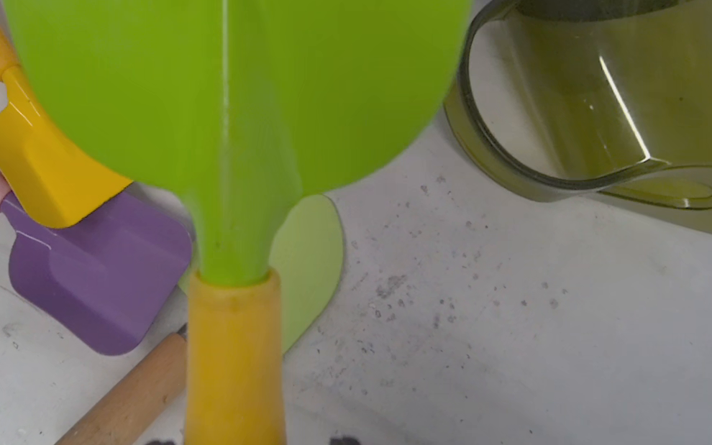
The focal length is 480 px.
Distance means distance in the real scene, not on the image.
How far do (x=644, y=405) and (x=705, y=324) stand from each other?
0.221 ft

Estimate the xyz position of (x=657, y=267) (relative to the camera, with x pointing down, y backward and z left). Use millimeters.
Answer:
(24, -346, -178)

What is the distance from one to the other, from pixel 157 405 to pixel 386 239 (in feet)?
0.497

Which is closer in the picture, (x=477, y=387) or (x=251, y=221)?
(x=251, y=221)

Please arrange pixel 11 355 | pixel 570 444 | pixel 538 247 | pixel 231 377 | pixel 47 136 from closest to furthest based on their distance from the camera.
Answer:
1. pixel 231 377
2. pixel 11 355
3. pixel 47 136
4. pixel 570 444
5. pixel 538 247

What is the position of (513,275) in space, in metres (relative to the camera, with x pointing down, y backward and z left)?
(0.028, -0.313, -0.088)

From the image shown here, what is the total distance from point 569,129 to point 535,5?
69 mm

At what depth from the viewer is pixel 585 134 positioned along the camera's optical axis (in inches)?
11.64

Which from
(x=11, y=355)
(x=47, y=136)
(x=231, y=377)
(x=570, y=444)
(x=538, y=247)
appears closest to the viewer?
(x=231, y=377)

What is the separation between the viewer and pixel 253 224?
77 millimetres

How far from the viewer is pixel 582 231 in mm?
338

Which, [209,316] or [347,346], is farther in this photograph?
[347,346]

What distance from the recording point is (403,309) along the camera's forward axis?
285 millimetres

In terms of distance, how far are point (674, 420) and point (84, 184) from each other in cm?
34.5

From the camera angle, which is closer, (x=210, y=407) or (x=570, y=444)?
(x=210, y=407)

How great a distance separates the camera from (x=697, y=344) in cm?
33.7

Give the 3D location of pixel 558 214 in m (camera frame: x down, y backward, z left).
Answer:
(-0.006, -0.337, -0.120)

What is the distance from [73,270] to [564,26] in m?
0.295

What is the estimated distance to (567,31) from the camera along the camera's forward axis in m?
0.295

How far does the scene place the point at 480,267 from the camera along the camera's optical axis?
1.011 ft

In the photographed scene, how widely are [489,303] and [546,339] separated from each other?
0.117ft

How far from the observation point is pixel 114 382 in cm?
22.7

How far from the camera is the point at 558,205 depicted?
13.34 inches
